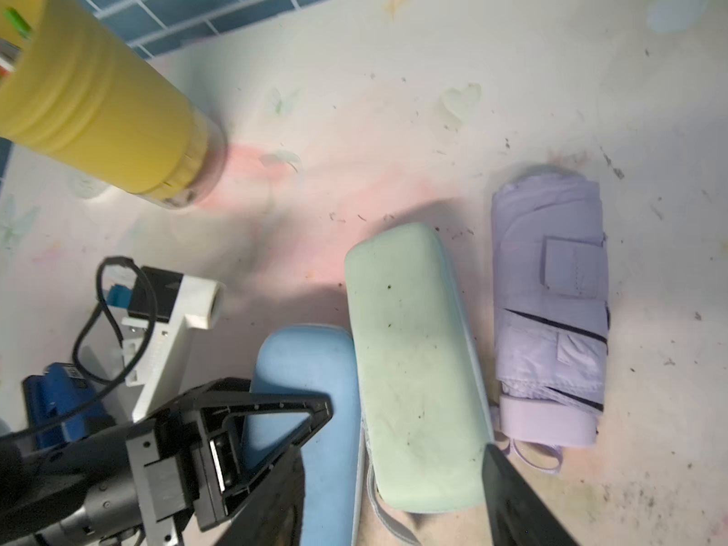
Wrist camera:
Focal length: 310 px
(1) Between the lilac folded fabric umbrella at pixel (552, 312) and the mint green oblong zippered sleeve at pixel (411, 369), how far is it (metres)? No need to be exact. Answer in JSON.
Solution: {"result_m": 0.09}
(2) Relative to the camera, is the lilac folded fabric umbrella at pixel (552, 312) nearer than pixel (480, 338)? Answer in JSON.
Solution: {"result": true}
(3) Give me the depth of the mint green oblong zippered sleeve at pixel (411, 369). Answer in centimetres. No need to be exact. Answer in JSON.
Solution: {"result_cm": 19}
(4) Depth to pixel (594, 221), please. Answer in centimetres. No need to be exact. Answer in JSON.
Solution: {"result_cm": 18}
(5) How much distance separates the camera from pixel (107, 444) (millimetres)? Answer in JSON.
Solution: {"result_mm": 185}
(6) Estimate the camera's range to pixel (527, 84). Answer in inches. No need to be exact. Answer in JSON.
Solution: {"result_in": 10}
